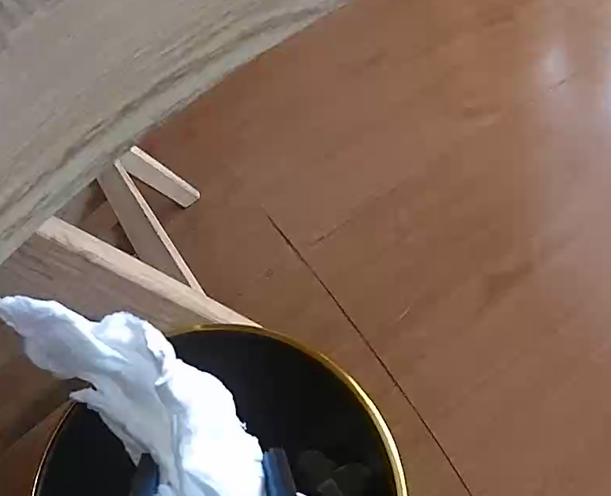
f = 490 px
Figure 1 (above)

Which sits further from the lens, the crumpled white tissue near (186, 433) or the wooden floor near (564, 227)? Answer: the wooden floor
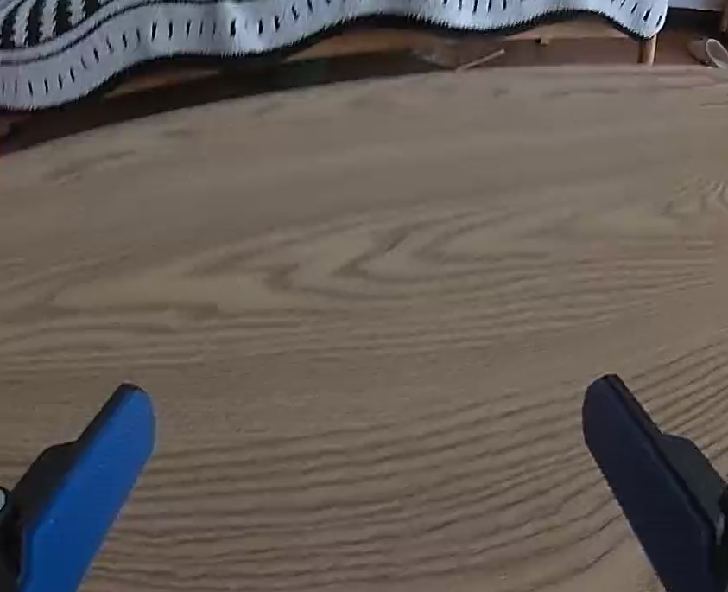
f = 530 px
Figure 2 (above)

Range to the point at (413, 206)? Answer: 11.0 in
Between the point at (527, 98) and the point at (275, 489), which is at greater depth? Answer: the point at (527, 98)
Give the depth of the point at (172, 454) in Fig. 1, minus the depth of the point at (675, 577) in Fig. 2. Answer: 1.3 in
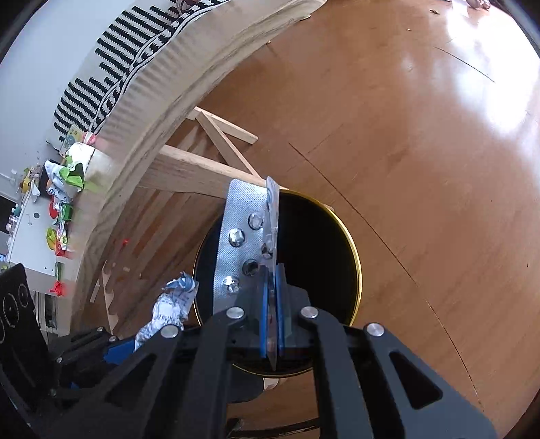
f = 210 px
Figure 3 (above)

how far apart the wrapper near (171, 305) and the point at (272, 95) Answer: 36.3 in
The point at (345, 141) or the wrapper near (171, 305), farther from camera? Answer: the point at (345, 141)
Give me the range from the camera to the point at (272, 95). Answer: 32.2 in
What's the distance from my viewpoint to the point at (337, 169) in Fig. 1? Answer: 31.4 in
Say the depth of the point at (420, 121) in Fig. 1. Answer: 32.2 in
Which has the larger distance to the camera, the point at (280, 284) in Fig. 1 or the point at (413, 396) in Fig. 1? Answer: the point at (280, 284) in Fig. 1
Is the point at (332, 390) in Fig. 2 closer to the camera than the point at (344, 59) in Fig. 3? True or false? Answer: true
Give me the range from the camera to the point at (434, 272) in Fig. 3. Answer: 15.8 in
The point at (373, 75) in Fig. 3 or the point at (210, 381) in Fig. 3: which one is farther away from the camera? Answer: the point at (373, 75) in Fig. 3
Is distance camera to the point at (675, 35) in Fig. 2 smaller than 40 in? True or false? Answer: false
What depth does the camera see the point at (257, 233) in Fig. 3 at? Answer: 5.0 in
